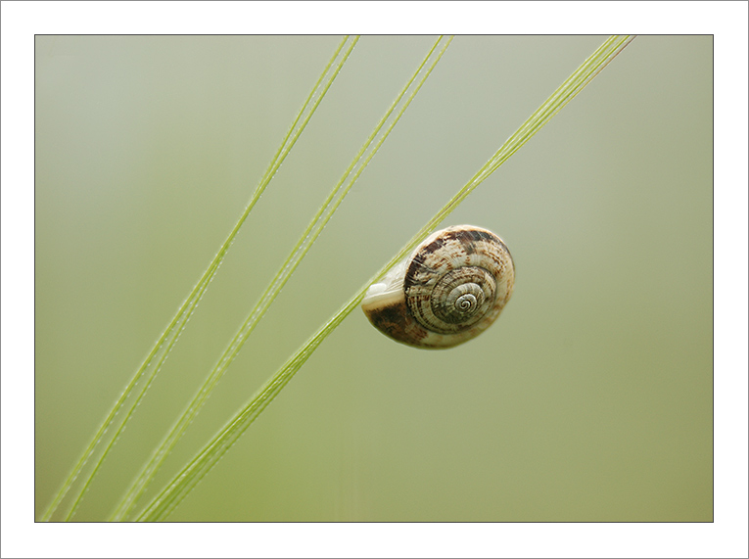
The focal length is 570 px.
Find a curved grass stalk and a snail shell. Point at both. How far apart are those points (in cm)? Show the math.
Curved grass stalk: at (305, 352), depth ≈ 4.8 cm
Snail shell: at (444, 290), depth ≈ 5.6 cm
Difference in the image plane ≈ 1.4 cm
Depth difference = 5.6 - 4.8 = 0.8 cm
Total distance = √(difference in the image plane² + depth difference²) = √(1.4² + 0.8²) = 1.6 cm
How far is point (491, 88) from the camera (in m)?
0.07
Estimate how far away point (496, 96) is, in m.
0.07
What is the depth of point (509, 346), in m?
0.08
